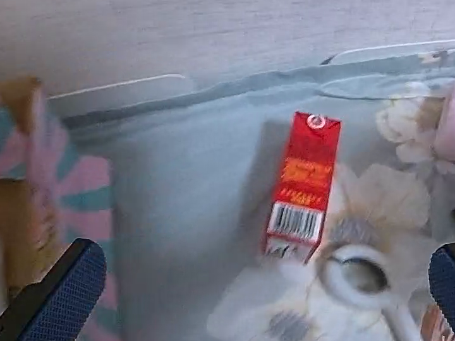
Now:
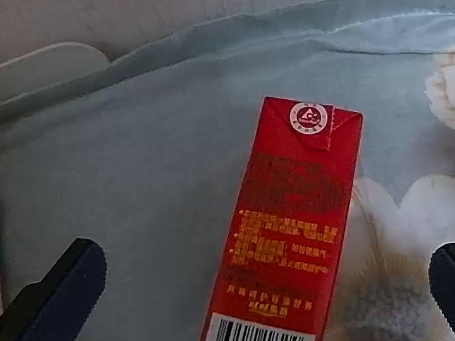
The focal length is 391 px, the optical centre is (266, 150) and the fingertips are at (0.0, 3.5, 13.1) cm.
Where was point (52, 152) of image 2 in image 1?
[153, 142]
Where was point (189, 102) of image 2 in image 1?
[243, 118]
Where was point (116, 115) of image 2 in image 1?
[198, 121]
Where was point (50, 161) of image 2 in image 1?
[152, 148]
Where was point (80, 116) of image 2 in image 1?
[173, 121]
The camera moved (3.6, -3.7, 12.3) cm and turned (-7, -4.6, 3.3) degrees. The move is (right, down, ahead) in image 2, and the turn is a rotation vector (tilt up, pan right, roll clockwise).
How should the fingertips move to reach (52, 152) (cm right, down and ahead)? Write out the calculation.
Same point in image 1: (153, 142)
Lens distortion: too large to triangulate
Depth ≈ 17.1 cm
Right of the camera ≈ -10.5 cm
Down from the camera ≈ 0.1 cm
Offset = (right, down, depth) - fingertips = (-10.5, 0.1, 17.1) - (0.0, 3.5, 13.1) = (-10.5, -3.4, 4.0) cm
Between the fingers? no
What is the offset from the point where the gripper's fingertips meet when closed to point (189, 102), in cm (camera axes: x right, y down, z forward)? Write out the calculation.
Same point in image 1: (243, 118)
Lens distortion: small
Corrected for the turn = (243, 118) rotated by (7, 4.6, -3.3) degrees = (271, 70)
Parallax in x = 271 - 189 = 82 px
Pixels from centre = 271 - 266 = 5 px
Depth = (focal length * move right - pixels from centre * move ahead) / parallax = (391 * 3.6 - 5 * 12.3) / 82 = (1407.6 - 61.5) / 82 = 1346.1 / 82 = 16.4 cm
Right of the camera = (x - centre x) * depth / focal length = (189 - 266) * 16.4 / 391 = -3.2 cm
Down from the camera = (y - centre y) * depth / focal length = (102 - 150) * 16.4 / 391 = -2.0 cm
Offset = (right, down, depth) - fingertips = (-3.2, -2.0, 16.4) - (0.0, 3.5, 13.1) = (-3.2, -5.5, 3.3) cm
Between the fingers? no
